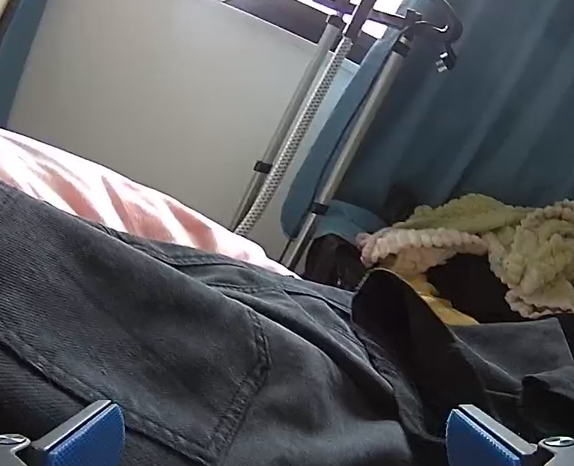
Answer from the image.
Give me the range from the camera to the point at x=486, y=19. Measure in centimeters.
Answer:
136.7
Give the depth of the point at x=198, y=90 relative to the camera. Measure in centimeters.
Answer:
155.6
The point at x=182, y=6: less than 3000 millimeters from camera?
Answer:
yes
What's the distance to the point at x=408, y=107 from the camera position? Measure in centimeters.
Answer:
145.5
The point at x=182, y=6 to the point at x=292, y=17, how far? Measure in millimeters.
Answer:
317
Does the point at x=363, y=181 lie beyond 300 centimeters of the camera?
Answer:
no
